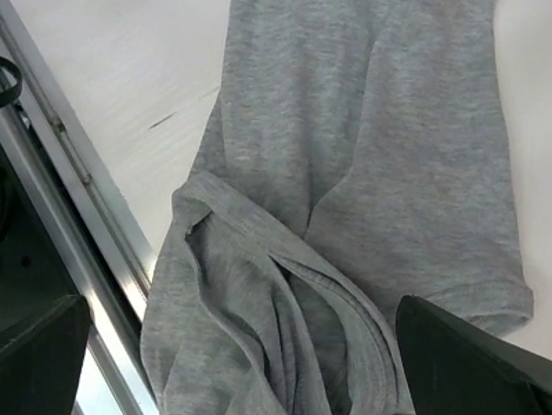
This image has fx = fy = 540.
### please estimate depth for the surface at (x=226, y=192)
0.266 meters

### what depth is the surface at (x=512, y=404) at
0.086 meters

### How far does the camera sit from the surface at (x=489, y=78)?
0.294 meters

